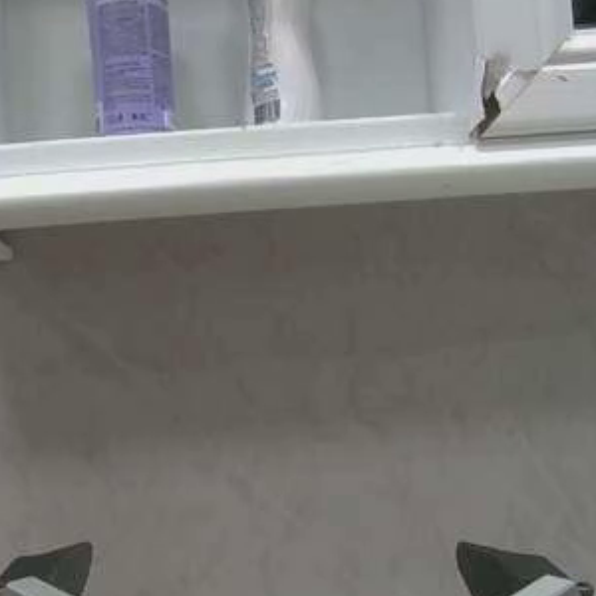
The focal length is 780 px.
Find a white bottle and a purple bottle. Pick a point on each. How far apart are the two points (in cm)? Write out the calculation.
White bottle: pixel (283, 90), depth ≈ 44.5 cm
Purple bottle: pixel (128, 18), depth ≈ 42.0 cm
Offset in the image plane ≈ 9.0 cm
Depth offset = 44.5 − 42.0 = 2.5 cm
Distance = √(offset in the image plane² + depth offset²) = √(9.0² + 2.5²) = 9.3 cm
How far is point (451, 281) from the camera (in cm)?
49.8
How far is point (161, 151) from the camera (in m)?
0.40
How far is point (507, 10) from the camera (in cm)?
38.2
